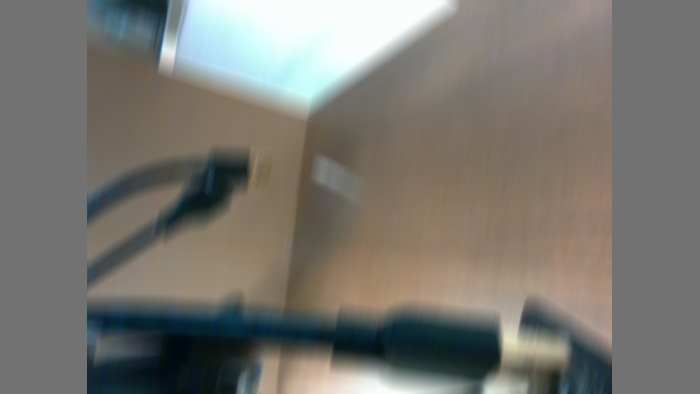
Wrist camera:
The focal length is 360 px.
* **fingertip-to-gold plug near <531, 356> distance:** 36 mm
